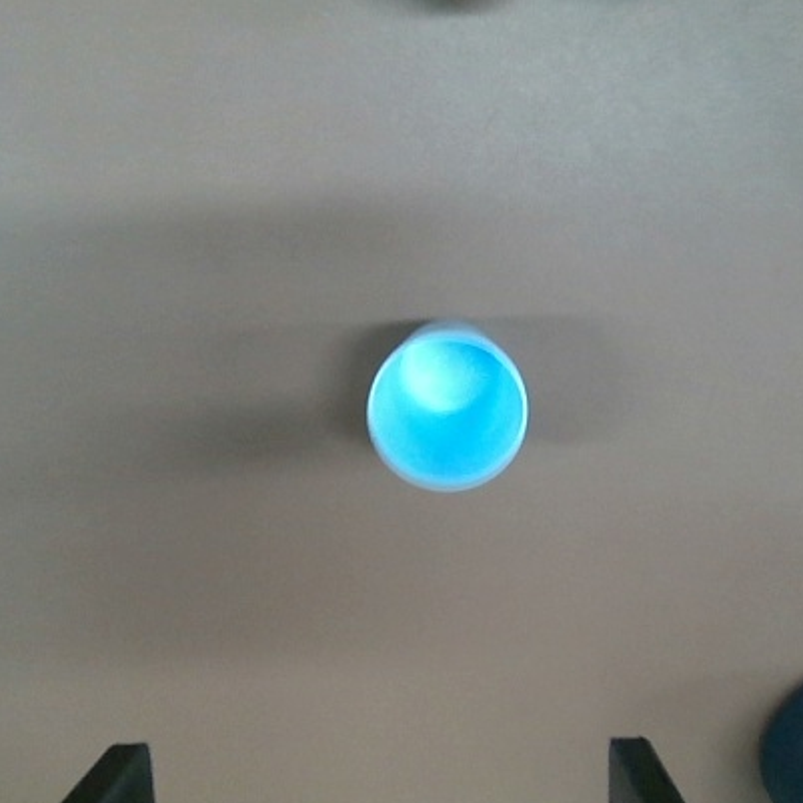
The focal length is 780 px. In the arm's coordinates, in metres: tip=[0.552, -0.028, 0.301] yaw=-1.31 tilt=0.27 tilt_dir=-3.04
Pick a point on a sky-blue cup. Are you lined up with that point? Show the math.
Sky-blue cup: pixel (445, 399)
Where the gripper would land: (432, 373)
Error right in the picture ≈ 0.007 m
Error up in the picture ≈ -0.015 m
Picture right, in the arm's axes = (cos(yaw), sin(yaw)) = (cos(-1.31), sin(-1.31)) = (0.258, -0.966)
Picture up, in the arm's axes = (-sin(yaw), cos(yaw)) = (0.966, 0.258)
Move = error right × picture right + error up × picture up = 0.007 × (0.258, -0.966) + (-0.015) × (0.966, 0.258) = (-0.013, -0.011) m
New position = tip + move = (0.552, -0.028) + (-0.013, -0.011) = (0.539, -0.039) m
Length of the move = √((-0.013)² + (-0.011)²) = 0.017 m
Lined up (within 0.02 m)? 0.017 < 0.02, so yes
